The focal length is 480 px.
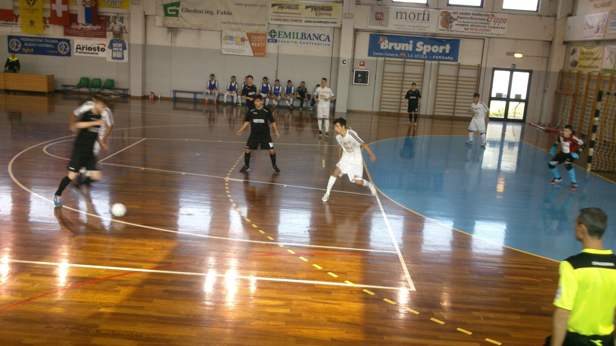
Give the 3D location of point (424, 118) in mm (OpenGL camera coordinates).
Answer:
(6032, 2851, -25078)

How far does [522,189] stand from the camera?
440 inches

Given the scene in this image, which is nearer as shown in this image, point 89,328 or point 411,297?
point 89,328

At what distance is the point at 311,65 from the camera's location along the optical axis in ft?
83.0

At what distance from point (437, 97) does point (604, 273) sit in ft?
76.1

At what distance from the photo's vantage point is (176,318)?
4.91m

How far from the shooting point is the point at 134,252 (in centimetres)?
643

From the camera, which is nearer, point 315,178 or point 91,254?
point 91,254

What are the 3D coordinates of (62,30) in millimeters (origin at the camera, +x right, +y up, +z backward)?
(-12715, 7369, -25000)

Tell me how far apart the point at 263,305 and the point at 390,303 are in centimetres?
144

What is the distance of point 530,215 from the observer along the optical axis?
916 cm

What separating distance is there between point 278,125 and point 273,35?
8.11 metres

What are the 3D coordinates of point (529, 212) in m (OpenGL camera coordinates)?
(4.31, -0.77, -9.39)

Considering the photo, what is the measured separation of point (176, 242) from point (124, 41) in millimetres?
21339

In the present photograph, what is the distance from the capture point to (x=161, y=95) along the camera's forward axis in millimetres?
26203

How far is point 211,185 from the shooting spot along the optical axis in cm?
985

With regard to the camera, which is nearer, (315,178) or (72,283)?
(72,283)

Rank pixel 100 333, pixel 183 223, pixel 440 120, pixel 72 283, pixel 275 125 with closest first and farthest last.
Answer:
pixel 100 333 → pixel 72 283 → pixel 183 223 → pixel 275 125 → pixel 440 120

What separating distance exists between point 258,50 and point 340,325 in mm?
21794

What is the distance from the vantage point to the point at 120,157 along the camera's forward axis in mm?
11805

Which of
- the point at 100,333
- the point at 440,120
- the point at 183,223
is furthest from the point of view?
the point at 440,120

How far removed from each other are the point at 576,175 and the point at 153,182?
11.0 meters

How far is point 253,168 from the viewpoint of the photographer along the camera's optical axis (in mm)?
11562
